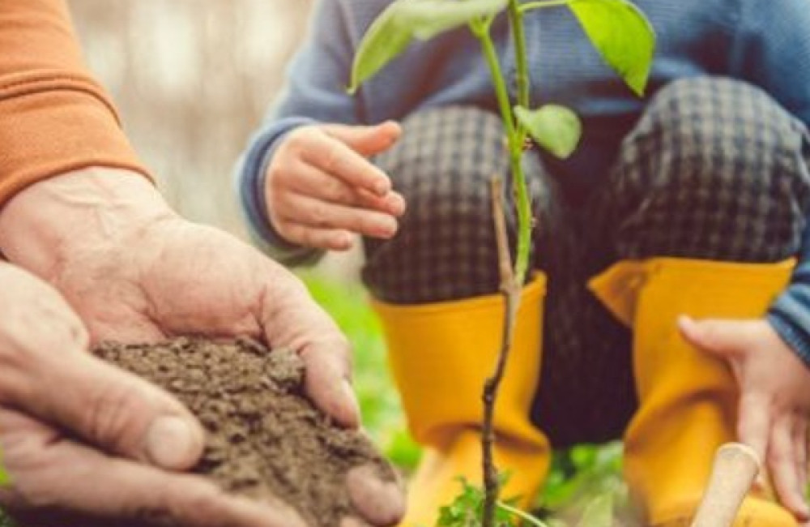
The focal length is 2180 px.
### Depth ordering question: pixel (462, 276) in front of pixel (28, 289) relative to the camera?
nope

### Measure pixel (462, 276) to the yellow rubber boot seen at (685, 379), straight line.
0.17 meters

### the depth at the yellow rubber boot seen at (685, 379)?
1.49 meters

